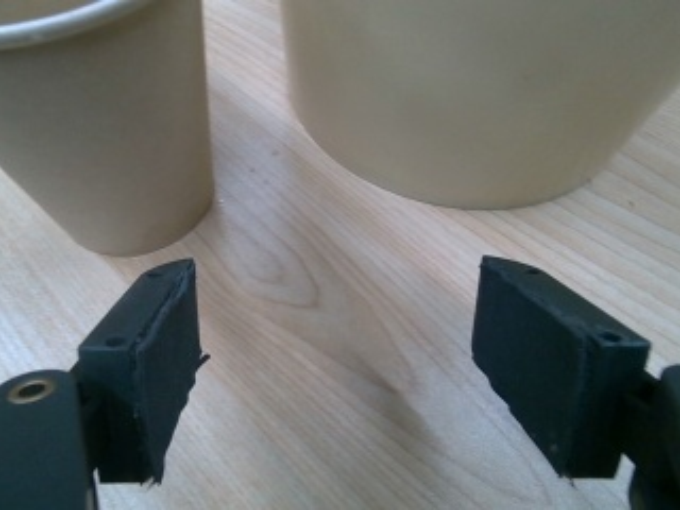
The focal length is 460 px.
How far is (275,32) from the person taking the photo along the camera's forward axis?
0.681 ft

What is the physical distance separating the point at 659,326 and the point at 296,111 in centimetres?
14.1

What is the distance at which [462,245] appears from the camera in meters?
0.156

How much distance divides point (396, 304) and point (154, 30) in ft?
0.319

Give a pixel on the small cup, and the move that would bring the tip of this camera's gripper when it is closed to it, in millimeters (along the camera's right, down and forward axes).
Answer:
[60, 117], offset (-56, -35, -23)

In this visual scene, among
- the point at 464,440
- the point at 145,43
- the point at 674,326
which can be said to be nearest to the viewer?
the point at 145,43

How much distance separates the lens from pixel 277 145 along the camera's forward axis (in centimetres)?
17.3

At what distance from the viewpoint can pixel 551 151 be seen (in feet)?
0.470

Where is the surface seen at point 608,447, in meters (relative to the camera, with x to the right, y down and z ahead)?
(0.039, 0.028, 0.071)

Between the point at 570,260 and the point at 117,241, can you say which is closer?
the point at 117,241

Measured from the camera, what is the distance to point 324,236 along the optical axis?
6.05 inches

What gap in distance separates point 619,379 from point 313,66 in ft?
0.403

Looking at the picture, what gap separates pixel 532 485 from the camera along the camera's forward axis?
12.0 cm

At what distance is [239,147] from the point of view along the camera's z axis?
0.561ft

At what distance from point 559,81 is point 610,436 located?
0.285 ft

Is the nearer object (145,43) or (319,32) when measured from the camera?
(145,43)

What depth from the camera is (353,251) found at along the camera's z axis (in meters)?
0.152

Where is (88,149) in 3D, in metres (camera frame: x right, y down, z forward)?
(-0.057, -0.024, 0.100)

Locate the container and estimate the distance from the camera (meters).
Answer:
[496, 96], 0.124 meters
